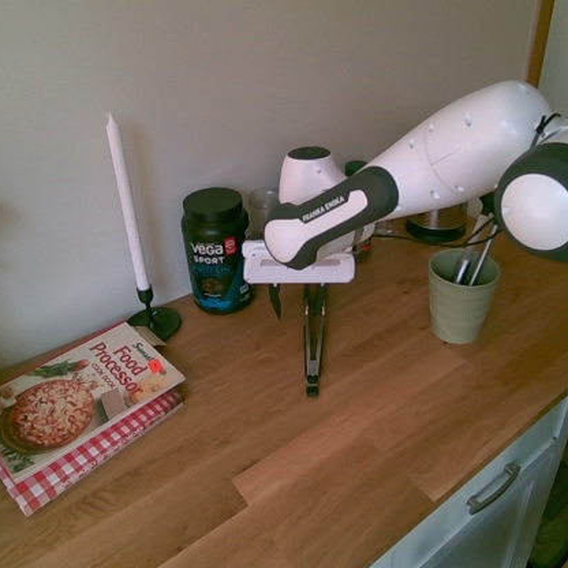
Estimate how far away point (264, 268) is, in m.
0.957
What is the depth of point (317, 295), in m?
1.012
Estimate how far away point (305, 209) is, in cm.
72.4
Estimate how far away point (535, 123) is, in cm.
53.1
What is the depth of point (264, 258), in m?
0.949
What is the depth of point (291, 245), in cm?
75.4
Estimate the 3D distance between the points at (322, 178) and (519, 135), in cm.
34.9
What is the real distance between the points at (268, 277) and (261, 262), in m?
0.034
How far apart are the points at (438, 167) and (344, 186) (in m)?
0.122
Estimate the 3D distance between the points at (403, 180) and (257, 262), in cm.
39.2
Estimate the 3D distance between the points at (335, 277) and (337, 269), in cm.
1.9
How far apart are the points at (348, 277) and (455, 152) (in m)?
0.448
